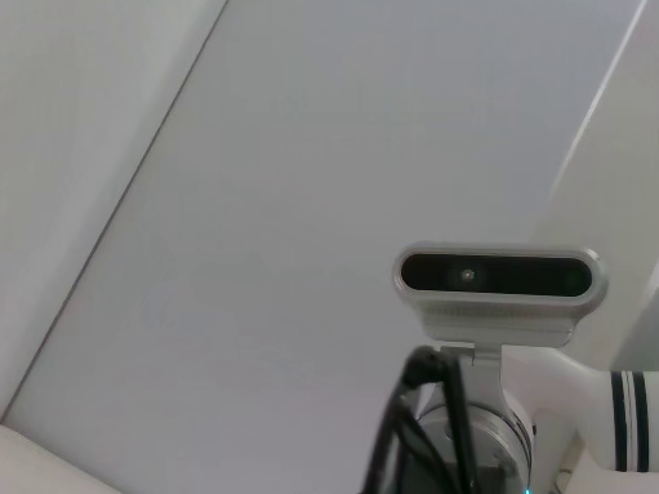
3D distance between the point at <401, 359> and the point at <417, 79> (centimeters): 28.5
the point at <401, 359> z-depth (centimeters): 76.0
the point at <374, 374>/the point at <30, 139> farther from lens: point at <374, 374>
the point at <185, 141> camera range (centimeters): 82.0
